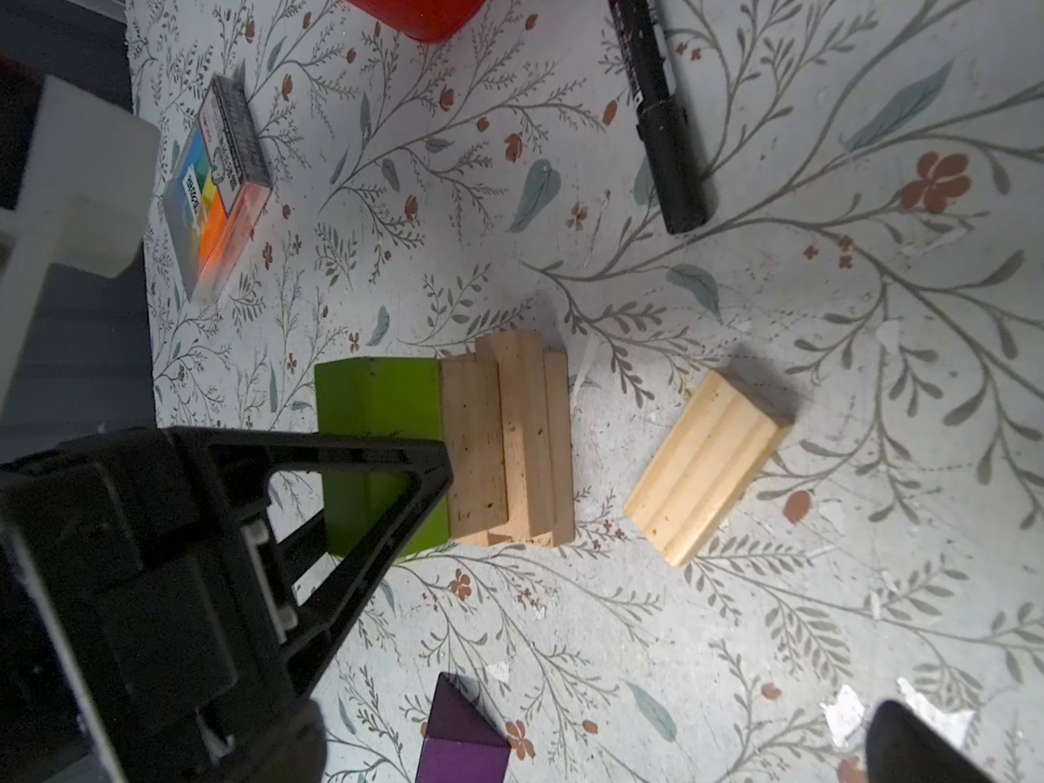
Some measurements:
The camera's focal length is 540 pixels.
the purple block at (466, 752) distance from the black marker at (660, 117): 26.8 centimeters
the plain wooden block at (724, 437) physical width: 3.0 centimeters
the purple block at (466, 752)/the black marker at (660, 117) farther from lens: the purple block
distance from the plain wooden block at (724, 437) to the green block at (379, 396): 11.0 centimeters
